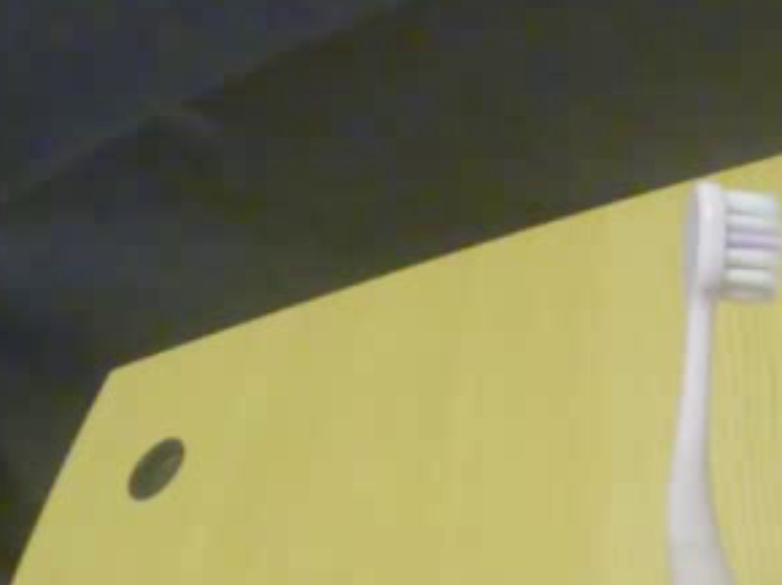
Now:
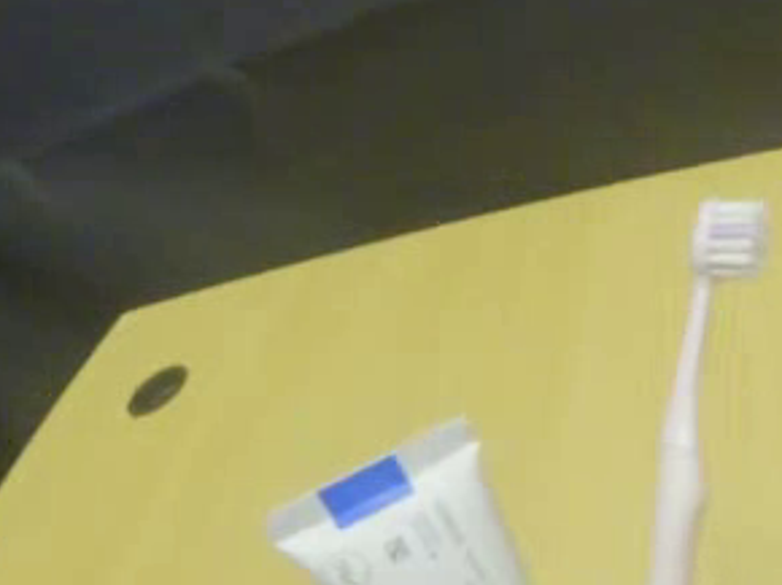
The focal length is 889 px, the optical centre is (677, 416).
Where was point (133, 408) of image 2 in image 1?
[134, 490]
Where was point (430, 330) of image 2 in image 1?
[443, 385]
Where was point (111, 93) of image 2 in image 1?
[62, 140]
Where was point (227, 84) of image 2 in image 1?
[184, 121]
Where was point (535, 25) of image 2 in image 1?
[513, 31]
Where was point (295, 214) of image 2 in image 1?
[278, 248]
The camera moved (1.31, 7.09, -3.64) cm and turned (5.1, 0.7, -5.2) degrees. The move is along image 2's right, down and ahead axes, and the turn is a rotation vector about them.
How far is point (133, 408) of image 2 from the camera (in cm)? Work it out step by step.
Match in image 1: (134, 490)
Lens distortion: too large to triangulate
Depth ~ 53.3 cm
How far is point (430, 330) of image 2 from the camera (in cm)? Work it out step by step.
Match in image 1: (443, 385)
Lens distortion: too large to triangulate
Depth ~ 51.9 cm
